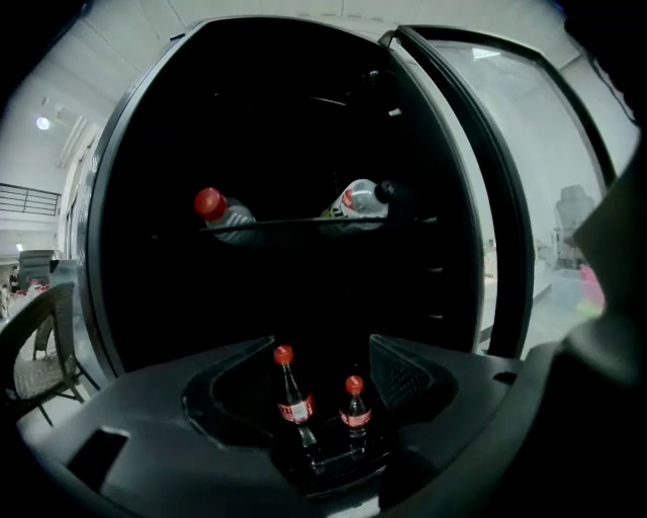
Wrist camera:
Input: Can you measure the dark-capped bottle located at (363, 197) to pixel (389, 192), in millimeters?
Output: Straight line: 41 mm.
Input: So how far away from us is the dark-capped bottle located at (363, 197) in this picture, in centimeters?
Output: 22.4 cm.
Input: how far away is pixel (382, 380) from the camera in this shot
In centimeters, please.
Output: I'd estimate 7.1 cm.
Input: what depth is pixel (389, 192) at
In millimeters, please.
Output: Its depth is about 200 mm.
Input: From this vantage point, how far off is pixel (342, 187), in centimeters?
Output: About 40.9 cm from the camera.
